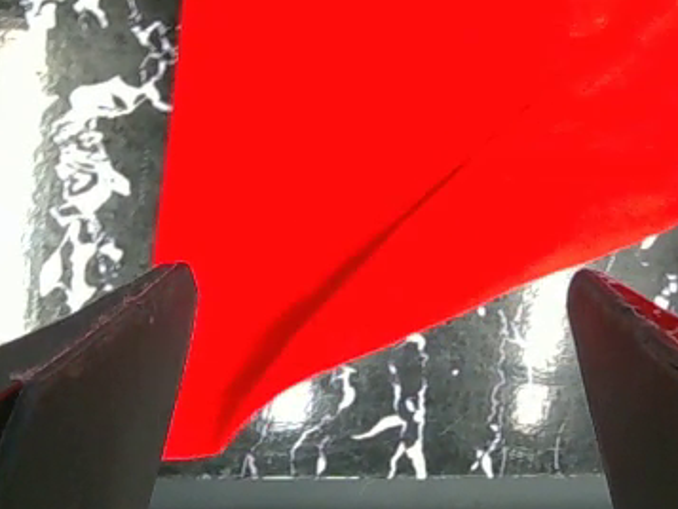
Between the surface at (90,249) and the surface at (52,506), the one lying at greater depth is the surface at (90,249).
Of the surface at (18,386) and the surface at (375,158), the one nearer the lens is the surface at (18,386).
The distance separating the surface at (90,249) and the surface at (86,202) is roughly 0.7 inches.
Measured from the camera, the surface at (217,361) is 11.8 inches away.
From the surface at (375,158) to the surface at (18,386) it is 8.7 inches.
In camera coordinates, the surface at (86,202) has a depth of 11.0 inches.
